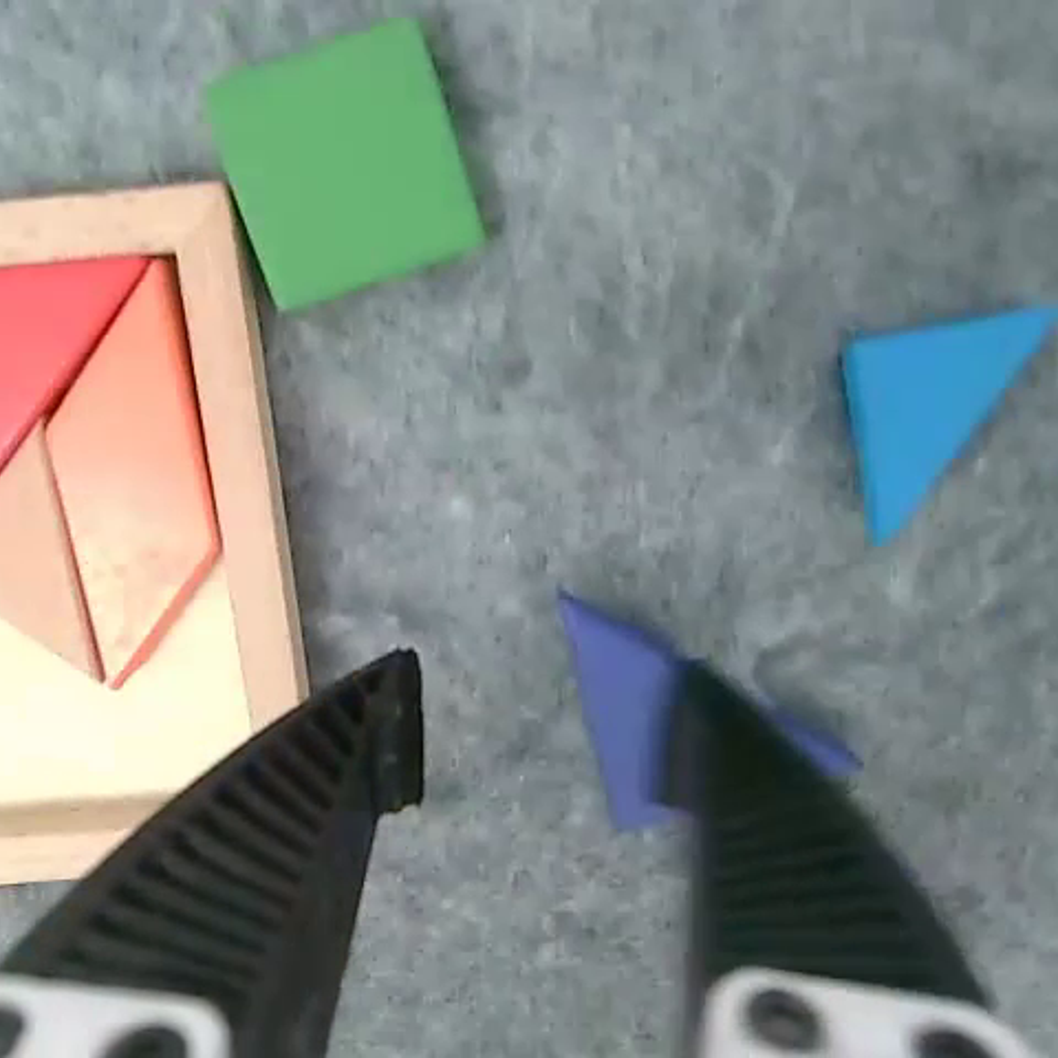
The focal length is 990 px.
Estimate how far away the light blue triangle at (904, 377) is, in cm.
17.4
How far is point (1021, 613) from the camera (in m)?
0.185
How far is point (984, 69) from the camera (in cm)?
16.0
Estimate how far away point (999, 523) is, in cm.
18.1
